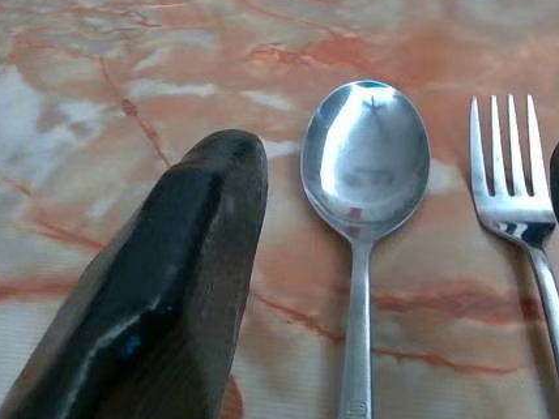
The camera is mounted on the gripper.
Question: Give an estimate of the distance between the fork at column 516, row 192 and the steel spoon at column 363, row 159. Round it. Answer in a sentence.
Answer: The direct distance between the fork at column 516, row 192 and the steel spoon at column 363, row 159 works out to 2in.

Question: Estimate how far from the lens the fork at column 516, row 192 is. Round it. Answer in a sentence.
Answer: Measured from the camera, the fork at column 516, row 192 is 6in away.

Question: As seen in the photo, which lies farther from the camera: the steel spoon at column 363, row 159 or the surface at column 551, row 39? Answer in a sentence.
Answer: Of the steel spoon at column 363, row 159 and the surface at column 551, row 39, the one with the larger depth is the surface at column 551, row 39.

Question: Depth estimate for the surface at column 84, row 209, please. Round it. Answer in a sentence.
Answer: Along the camera's viewing axis, the surface at column 84, row 209 is 7in out.

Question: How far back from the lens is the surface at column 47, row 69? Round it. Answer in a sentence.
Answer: Measured from the camera, the surface at column 47, row 69 is 9in away.

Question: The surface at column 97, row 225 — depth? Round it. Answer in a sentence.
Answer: Along the camera's viewing axis, the surface at column 97, row 225 is 6in out.

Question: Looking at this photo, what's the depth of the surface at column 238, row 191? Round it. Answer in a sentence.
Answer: The z-distance from the camera to the surface at column 238, row 191 is 3in.

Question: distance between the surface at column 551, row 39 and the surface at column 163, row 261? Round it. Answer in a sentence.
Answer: The distance of the surface at column 551, row 39 from the surface at column 163, row 261 is about 8in.

